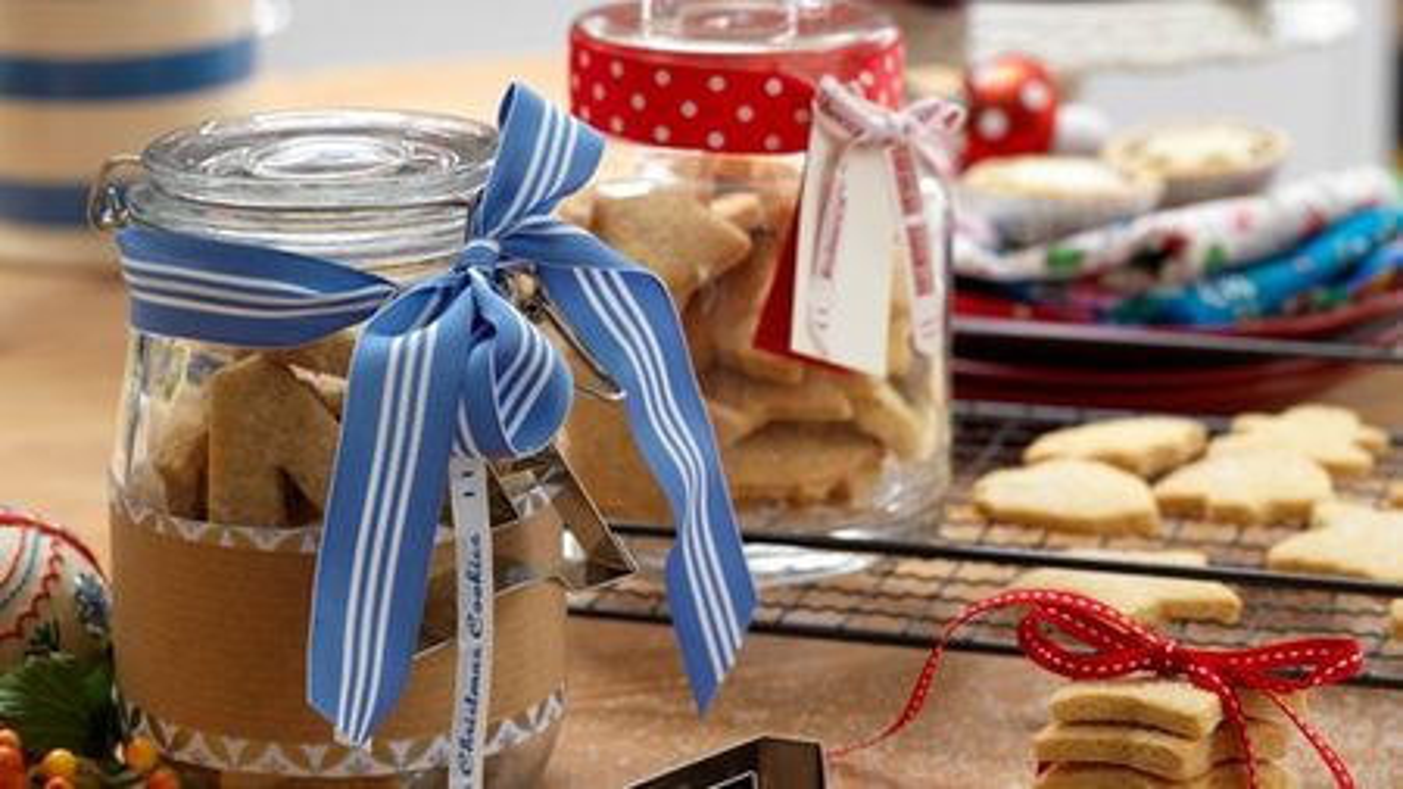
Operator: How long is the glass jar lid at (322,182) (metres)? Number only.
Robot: 0.09
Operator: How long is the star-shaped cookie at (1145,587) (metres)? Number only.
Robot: 0.07
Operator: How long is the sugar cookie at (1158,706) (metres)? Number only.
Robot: 0.07
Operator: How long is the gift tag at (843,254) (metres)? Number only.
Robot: 0.08
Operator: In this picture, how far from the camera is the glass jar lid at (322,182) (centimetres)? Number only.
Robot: 116
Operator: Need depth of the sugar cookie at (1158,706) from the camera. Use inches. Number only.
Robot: 46
